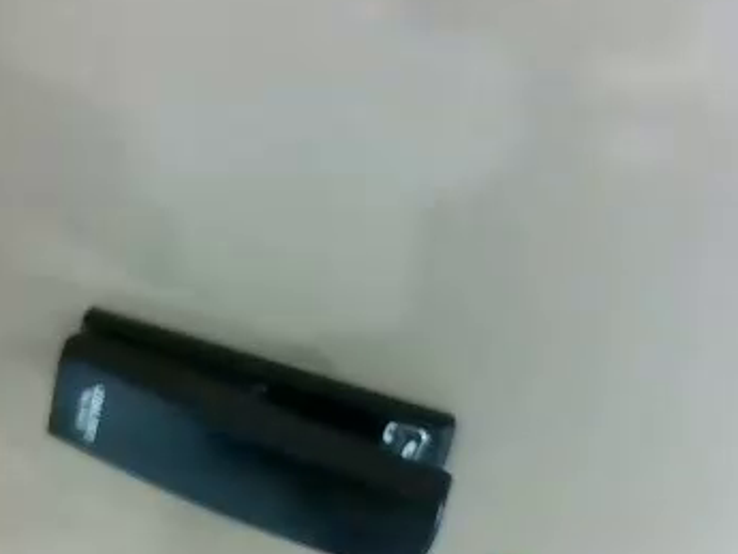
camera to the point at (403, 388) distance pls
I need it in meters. 0.232
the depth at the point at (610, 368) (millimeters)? 234
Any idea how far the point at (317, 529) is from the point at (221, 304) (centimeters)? 7.2
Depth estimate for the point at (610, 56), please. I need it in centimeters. 21.0
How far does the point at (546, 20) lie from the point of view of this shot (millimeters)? 206
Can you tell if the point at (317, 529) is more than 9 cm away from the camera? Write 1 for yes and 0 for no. 1
